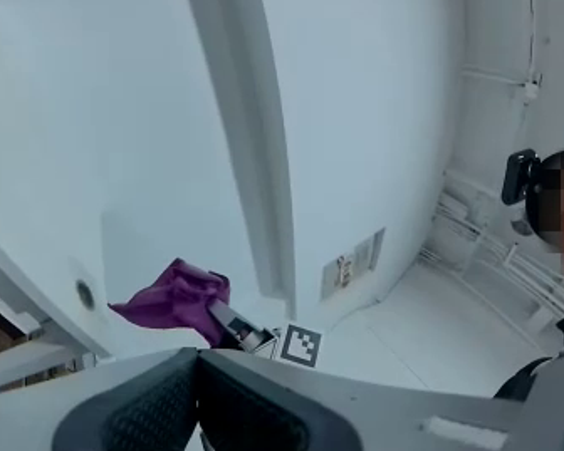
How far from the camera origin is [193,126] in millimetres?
811

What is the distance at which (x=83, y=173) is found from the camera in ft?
2.082

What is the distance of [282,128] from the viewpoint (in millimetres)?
880

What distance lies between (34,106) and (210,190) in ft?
2.234

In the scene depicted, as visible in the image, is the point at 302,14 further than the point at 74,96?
Yes

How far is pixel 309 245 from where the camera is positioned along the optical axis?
1.314 meters

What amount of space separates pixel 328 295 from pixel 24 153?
183.7 cm

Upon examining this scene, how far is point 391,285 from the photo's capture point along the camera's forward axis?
247.9cm

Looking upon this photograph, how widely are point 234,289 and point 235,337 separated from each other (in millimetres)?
1019

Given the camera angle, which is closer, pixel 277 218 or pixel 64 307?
pixel 64 307

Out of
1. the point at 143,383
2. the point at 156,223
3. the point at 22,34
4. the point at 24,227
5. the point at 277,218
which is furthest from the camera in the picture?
the point at 277,218

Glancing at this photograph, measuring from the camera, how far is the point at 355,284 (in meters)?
1.975

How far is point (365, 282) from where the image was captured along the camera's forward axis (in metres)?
2.049

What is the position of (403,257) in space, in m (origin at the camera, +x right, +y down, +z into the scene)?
(1.086, 0.274, 2.314)

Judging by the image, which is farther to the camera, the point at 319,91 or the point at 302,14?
the point at 319,91

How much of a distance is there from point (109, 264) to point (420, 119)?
5.906ft

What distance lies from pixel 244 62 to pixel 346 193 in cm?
76.5

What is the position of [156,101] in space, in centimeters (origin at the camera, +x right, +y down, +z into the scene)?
(-37.4, -40.6, 69.3)

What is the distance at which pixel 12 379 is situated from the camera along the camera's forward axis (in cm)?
26.5

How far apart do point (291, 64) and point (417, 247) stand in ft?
7.095

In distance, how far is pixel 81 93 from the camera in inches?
20.93

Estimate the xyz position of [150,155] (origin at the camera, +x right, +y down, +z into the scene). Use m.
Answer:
(-0.430, -0.245, 0.758)

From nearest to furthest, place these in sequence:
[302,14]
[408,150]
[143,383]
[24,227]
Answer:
[143,383]
[24,227]
[302,14]
[408,150]
